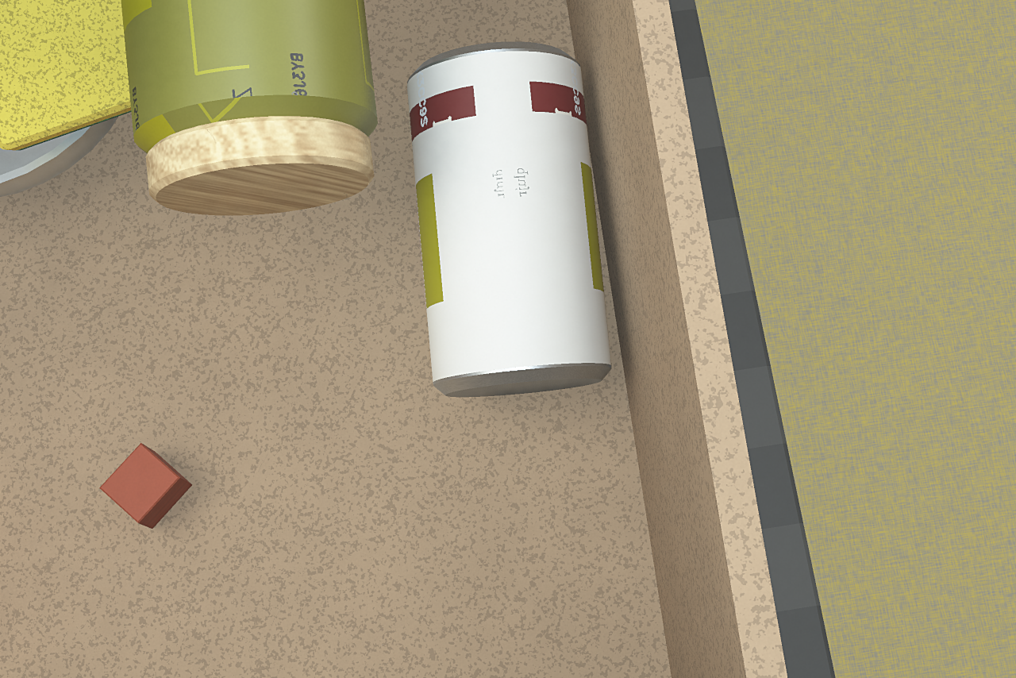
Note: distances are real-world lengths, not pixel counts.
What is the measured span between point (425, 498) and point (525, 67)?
0.548 feet

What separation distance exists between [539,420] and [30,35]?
231 millimetres

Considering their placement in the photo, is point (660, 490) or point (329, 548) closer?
point (660, 490)

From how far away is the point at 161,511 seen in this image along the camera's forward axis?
50.7 cm

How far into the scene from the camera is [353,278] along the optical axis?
53.7cm

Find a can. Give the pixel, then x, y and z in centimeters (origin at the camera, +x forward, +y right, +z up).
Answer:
[507, 221], at (46.6, 0.0, 4.1)

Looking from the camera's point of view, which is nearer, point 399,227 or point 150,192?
point 150,192

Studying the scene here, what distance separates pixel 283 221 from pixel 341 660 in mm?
176

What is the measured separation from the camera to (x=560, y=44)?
561 millimetres

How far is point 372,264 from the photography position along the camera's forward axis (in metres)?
0.538

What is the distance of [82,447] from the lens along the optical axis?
20.50 inches

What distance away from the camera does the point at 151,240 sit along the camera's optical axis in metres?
0.541

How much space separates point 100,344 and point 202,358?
4.1 centimetres

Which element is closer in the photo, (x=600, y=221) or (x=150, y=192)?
(x=150, y=192)

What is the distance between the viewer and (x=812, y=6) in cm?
153.6

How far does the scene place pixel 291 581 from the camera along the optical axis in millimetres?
508

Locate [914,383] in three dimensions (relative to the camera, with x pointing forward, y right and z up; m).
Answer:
(1.428, 0.434, -0.047)

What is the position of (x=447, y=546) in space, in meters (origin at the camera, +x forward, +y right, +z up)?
(0.511, -0.023, -0.079)
